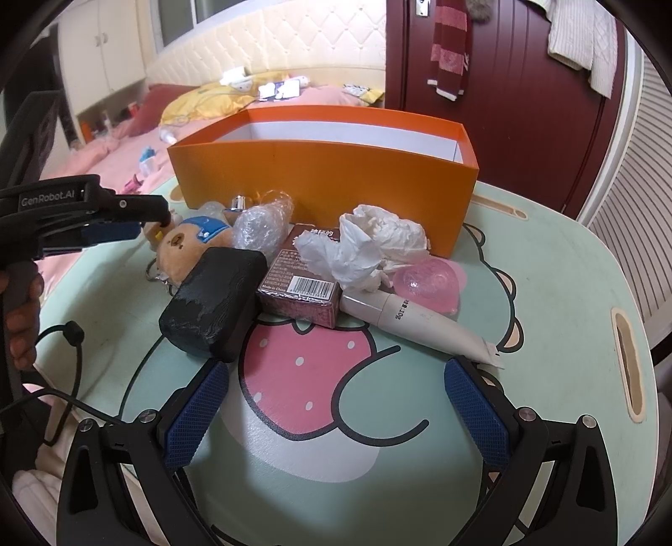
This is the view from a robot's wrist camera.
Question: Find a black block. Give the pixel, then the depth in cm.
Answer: 214,302, 11 cm

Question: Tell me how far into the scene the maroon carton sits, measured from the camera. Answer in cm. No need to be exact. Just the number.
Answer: 12

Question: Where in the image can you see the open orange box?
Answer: 328,176

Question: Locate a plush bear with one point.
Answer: 189,248

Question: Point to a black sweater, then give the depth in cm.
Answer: not in view

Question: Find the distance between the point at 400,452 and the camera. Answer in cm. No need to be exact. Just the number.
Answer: 9

